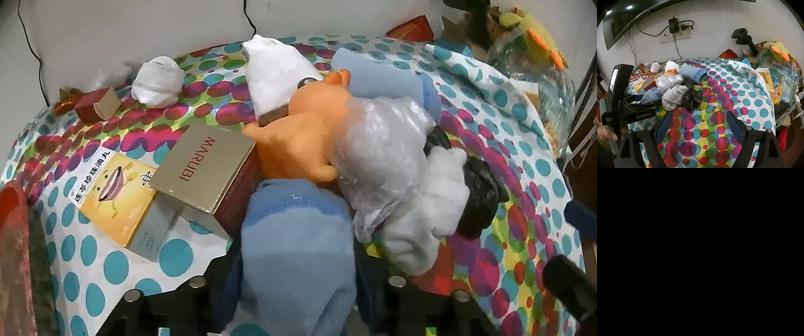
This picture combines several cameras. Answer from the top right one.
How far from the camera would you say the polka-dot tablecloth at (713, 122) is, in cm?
About 15.9 cm.

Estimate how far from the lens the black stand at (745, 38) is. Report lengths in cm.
About 22.8 cm.

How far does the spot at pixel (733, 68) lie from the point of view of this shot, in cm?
About 29.7 cm.

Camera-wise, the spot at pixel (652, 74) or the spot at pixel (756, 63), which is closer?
The spot at pixel (756, 63).

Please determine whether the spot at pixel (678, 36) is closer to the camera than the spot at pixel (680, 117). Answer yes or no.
No.

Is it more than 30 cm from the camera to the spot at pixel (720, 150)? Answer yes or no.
No.

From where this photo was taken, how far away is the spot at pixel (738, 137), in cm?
About 6.5 cm.

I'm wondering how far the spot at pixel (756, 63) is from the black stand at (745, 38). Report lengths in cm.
About 11.8 cm.

